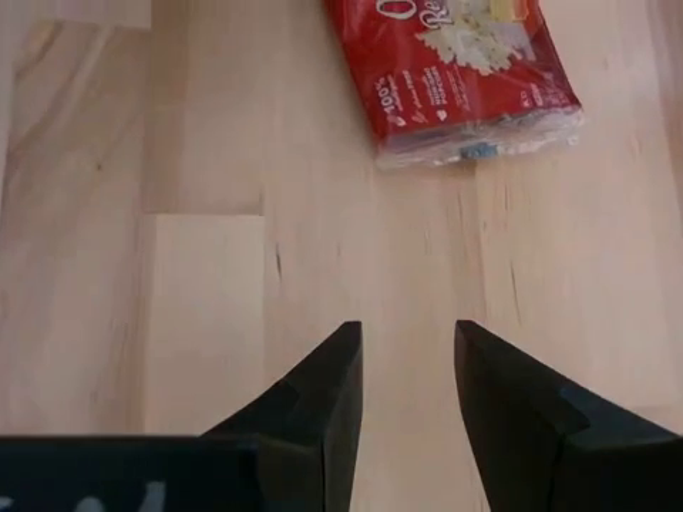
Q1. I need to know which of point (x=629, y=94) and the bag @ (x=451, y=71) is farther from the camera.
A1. point (x=629, y=94)

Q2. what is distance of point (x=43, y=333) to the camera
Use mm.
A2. 163

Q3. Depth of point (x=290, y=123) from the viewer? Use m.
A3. 0.194

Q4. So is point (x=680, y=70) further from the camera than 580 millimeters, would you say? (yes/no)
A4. No

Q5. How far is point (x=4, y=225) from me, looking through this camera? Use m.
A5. 0.169

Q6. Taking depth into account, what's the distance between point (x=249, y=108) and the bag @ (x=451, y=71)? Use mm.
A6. 87

